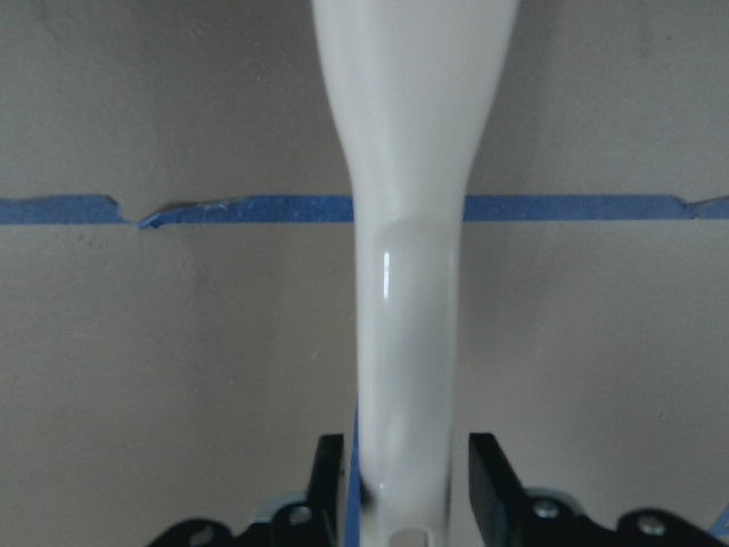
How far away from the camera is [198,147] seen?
155 mm

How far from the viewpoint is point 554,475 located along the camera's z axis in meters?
0.277

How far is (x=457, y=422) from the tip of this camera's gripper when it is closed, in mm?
87

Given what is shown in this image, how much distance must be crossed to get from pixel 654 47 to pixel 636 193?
49 mm

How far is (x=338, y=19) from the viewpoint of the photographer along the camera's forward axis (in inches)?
3.69

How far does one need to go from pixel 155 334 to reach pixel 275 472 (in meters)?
0.095

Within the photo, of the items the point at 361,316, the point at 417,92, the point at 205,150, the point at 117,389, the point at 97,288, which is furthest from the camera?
the point at 117,389

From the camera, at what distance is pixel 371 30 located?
93mm

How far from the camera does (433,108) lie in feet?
0.327

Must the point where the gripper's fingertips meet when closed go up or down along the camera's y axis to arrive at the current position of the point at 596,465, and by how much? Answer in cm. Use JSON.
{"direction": "down", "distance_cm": 4.2}

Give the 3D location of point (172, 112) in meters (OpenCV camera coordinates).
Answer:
(-0.054, -0.046, 0.148)

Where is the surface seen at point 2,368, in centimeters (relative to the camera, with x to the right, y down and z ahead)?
(-13.2, 3.4, 19.2)

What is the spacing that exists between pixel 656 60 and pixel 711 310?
0.386ft

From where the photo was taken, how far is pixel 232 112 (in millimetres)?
150

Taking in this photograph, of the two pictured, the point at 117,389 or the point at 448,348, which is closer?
the point at 448,348

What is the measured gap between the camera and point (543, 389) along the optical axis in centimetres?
23.6

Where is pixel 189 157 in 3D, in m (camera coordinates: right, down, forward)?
(-0.052, -0.035, 0.156)

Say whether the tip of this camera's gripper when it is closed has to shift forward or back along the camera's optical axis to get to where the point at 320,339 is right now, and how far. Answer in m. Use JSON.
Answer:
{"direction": "forward", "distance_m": 0.043}

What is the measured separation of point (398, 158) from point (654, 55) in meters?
0.104

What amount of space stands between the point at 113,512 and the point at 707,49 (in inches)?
11.76

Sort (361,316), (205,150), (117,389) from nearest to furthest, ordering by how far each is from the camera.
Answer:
1. (361,316)
2. (205,150)
3. (117,389)

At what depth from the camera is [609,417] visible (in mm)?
254

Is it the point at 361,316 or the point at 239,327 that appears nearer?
the point at 361,316

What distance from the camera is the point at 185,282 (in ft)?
0.593

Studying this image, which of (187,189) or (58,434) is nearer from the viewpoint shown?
(187,189)

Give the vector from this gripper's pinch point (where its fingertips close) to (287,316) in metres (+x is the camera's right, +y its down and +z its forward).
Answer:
(-0.041, -0.043, 0.034)

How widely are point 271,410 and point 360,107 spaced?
0.510ft
